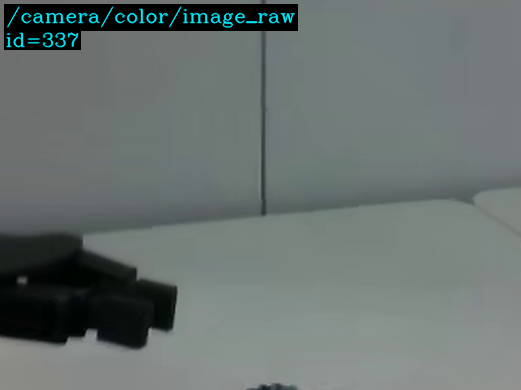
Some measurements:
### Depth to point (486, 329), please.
about 571 mm

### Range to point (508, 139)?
about 814 mm

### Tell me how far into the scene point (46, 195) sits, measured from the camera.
about 727 mm

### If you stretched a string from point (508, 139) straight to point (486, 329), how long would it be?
about 293 mm

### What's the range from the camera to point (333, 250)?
about 699 mm

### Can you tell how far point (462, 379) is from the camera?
about 514 mm

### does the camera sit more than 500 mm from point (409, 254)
yes

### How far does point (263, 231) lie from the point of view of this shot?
about 742 mm

